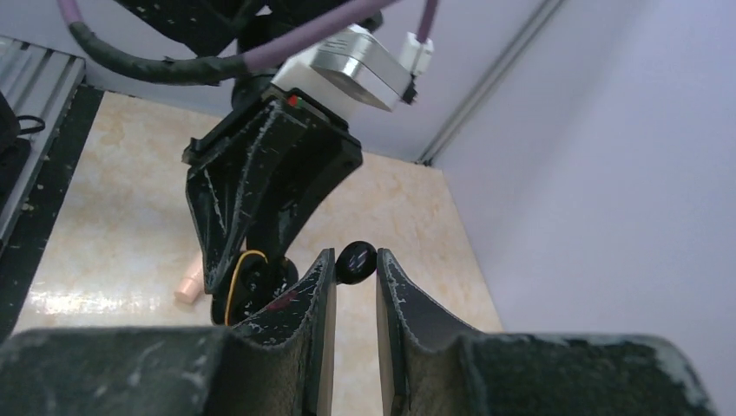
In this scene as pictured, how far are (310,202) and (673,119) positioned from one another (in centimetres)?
53.8

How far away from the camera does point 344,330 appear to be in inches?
21.66

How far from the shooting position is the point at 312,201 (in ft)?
0.837

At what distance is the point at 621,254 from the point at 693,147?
167 millimetres

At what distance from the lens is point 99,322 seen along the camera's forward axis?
0.417 m

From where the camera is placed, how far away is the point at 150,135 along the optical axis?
0.600 metres

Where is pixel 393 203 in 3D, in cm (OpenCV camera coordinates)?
(5.2, -1.5, 77.6)

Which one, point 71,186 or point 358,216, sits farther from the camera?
point 358,216

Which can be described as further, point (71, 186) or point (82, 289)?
point (71, 186)

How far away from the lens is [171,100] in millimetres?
696

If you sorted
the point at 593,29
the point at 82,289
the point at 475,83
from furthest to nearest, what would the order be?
the point at 475,83
the point at 593,29
the point at 82,289

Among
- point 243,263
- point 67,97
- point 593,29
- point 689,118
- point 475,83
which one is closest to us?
point 243,263

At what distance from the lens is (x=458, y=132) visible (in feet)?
2.946

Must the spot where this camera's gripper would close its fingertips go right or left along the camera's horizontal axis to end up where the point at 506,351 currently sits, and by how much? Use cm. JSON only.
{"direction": "right", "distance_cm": 1.6}

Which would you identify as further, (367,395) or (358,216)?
(358,216)

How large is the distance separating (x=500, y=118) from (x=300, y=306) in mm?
787

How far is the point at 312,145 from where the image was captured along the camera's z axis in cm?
24.2

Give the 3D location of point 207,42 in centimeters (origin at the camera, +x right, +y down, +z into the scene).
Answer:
(-11.1, -11.6, 25.6)

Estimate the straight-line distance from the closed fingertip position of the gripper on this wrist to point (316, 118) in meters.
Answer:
0.111

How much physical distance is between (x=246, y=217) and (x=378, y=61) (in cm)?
11.9

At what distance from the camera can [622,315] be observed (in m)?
0.531

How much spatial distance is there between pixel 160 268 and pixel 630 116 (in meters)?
0.703

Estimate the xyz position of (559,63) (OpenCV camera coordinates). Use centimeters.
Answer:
(34.8, -26.8, 67.9)

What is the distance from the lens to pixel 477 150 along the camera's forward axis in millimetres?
834

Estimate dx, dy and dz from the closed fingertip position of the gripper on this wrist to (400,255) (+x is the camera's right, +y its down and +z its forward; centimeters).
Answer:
(6.3, 6.2, 54.8)

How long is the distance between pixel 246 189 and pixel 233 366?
0.199 meters

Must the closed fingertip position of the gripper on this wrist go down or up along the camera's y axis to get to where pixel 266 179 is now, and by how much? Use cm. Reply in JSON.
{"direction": "up", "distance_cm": 3.9}
